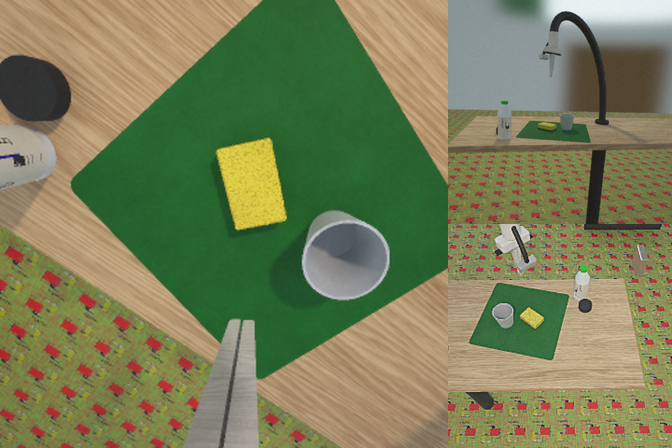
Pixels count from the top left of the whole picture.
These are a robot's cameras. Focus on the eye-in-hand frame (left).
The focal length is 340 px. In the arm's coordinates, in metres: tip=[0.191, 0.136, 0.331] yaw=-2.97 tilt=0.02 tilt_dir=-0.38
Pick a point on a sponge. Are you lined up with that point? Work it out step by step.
Sponge: at (252, 184)
Spot straight below the gripper: (267, 183)
Gap right in the image ≈ -0.015 m
Gap up in the image ≈ 0.000 m
Image right, in the arm's axes = (cos(yaw), sin(yaw)) = (cos(-2.97), sin(-2.97)) = (-0.985, -0.171)
Image up, in the arm's axes = (-sin(yaw), cos(yaw)) = (0.171, -0.985)
Move = gap right × image right + gap up × image up = -0.015 × (-0.985, -0.171) + 0.000 × (0.171, -0.985) = (0.015, 0.003) m
Goal = tip + move = (0.191, 0.136) + (0.015, 0.003) = (0.206, 0.139) m
Distance to move = √(0.015² + 0.003²) = 0.015 m
Lined up (within 0.02 m)? 0.015 < 0.02, so yes
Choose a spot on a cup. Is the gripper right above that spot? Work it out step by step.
Cup: at (344, 256)
Spot straight below the gripper: (267, 183)
Gap right in the image ≈ 0.090 m
Gap up in the image ≈ -0.088 m
Image right, in the arm's axes = (cos(yaw), sin(yaw)) = (cos(-2.97), sin(-2.97)) = (-0.985, -0.171)
Image up, in the arm's axes = (-sin(yaw), cos(yaw)) = (0.171, -0.985)
Move = gap right × image right + gap up × image up = 0.090 × (-0.985, -0.171) + (-0.088) × (0.171, -0.985) = (-0.104, 0.071) m
Goal = tip + move = (0.191, 0.136) + (-0.104, 0.071) = (0.087, 0.207) m
Distance to move = √((-0.104)² + 0.071²) = 0.126 m
Lined up (within 0.02 m)? 0.126 ≥ 0.02, so no
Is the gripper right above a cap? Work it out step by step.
Cap: at (32, 88)
Spot straight below the gripper: (267, 183)
Gap right in the image ≈ -0.231 m
Gap up in the image ≈ 0.090 m
Image right, in the arm's axes = (cos(yaw), sin(yaw)) = (cos(-2.97), sin(-2.97)) = (-0.985, -0.171)
Image up, in the arm's axes = (-sin(yaw), cos(yaw)) = (0.171, -0.985)
Move = gap right × image right + gap up × image up = -0.231 × (-0.985, -0.171) + 0.090 × (0.171, -0.985) = (0.243, -0.049) m
Goal = tip + move = (0.191, 0.136) + (0.243, -0.049) = (0.434, 0.087) m
Distance to move = √(0.243² + (-0.049)²) = 0.248 m
Lined up (within 0.02 m)? 0.248 ≥ 0.02, so no
